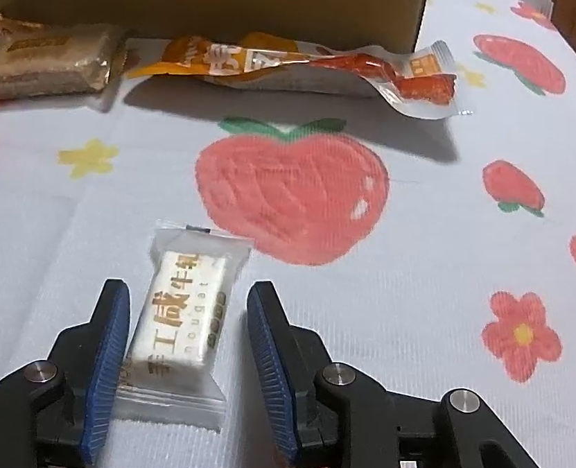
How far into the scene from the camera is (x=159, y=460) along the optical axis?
0.328 ft

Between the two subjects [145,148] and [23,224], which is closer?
[23,224]

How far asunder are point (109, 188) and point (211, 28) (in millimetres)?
123

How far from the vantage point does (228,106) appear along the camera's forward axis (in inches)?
7.61

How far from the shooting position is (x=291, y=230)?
0.15 meters

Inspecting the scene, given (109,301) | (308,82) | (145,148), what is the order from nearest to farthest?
(109,301), (145,148), (308,82)

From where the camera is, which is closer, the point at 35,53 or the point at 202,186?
the point at 202,186

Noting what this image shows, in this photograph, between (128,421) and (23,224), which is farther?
(23,224)

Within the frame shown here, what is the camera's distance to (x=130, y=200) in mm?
153

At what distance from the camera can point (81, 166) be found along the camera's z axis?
0.16m

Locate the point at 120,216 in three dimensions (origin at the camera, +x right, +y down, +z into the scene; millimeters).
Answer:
(-61, -6, 147)

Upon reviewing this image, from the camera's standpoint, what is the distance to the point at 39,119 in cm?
17.7

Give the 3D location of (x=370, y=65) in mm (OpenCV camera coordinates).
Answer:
(43, -79, 193)

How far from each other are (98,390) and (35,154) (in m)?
0.13

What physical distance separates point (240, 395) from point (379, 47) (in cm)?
18.6

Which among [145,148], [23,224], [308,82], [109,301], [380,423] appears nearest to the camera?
[380,423]

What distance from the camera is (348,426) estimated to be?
0.07 m

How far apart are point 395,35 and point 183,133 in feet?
0.43

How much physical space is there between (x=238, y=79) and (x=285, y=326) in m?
0.13

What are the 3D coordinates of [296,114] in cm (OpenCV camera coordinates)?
(0.5, -5.5, 19.3)

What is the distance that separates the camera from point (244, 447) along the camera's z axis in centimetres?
10.6

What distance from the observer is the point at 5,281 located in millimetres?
124

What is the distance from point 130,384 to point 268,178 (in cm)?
9.4
